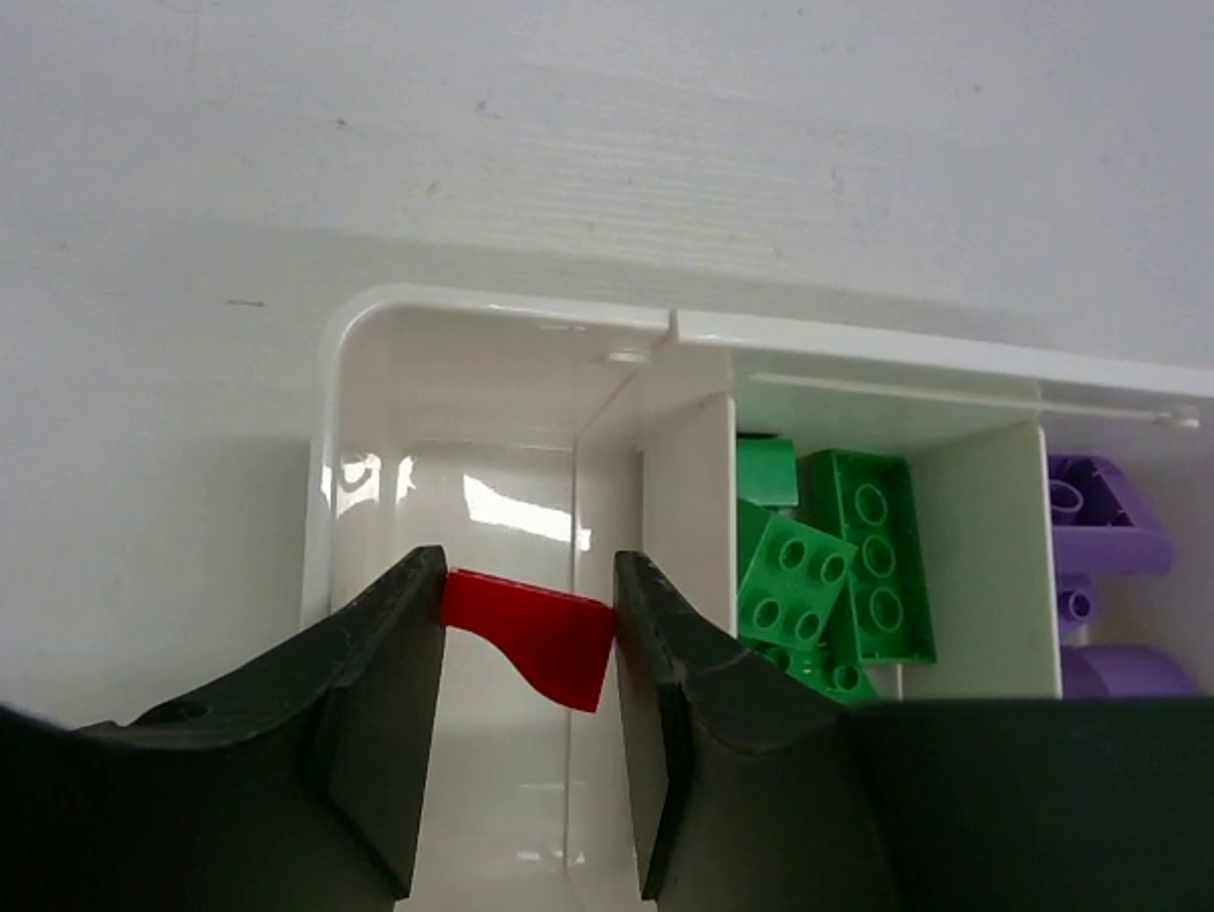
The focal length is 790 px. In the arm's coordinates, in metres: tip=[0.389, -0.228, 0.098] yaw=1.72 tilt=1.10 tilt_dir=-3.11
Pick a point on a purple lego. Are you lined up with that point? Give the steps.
Purple lego: at (1108, 531)
Going straight down, the gripper lands at: (542, 567)
Error right in the image ≈ 0.166 m
Error up in the image ≈ 0.013 m
Image right, in the arm's axes = (cos(yaw), sin(yaw)) = (cos(1.72), sin(1.72)) = (-0.149, 0.989)
Image up, in the arm's axes = (-sin(yaw), cos(yaw)) = (-0.989, -0.149)
Move = error right * image right + error up * image up = 0.166 * (-0.149, 0.989) + 0.013 * (-0.989, -0.149) = (-0.038, 0.162) m
New position = tip + move = (0.389, -0.228) + (-0.038, 0.162) = (0.351, -0.066) m
Distance to move = sqrt((-0.038)^2 + 0.162^2) = 0.166 m
Lined up (within 0.02 m)? 0.166 >= 0.02, so no
